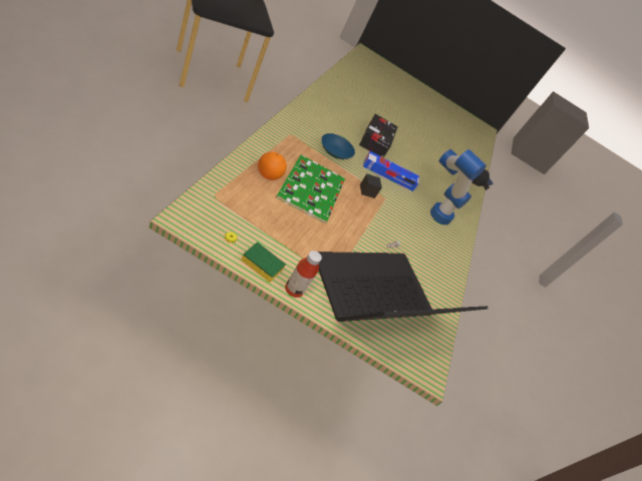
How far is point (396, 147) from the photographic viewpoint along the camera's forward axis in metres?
1.797

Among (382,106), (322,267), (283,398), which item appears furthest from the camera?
(382,106)

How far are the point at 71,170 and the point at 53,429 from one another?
109.3 centimetres

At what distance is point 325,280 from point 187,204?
38.9 cm

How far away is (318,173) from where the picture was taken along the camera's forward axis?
1.468 m

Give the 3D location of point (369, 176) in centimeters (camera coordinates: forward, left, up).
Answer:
(150.0, -15.4, 20.2)

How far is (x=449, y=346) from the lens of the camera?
123.1 cm

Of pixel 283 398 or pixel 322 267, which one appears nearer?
pixel 322 267

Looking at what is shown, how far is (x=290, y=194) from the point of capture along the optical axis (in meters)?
1.350

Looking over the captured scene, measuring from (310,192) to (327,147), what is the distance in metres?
0.274

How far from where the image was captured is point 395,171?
1.606 meters

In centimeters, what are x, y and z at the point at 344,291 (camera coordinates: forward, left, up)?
(118.8, -6.0, -12.6)

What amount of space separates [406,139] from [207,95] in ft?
4.701

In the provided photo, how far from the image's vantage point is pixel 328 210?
4.499 feet

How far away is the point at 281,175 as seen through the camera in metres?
1.347

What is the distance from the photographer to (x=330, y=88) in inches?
74.39

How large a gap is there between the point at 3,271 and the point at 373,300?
129.1 cm

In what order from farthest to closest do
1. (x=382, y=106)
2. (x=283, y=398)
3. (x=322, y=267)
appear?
1. (x=382, y=106)
2. (x=283, y=398)
3. (x=322, y=267)

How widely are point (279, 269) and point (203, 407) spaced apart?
75.4 centimetres

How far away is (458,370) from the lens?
218.8 centimetres

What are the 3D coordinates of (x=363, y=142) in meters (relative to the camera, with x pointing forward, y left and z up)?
(1.685, -0.152, 0.347)

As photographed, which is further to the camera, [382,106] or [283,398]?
[382,106]

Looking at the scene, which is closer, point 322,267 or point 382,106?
point 322,267
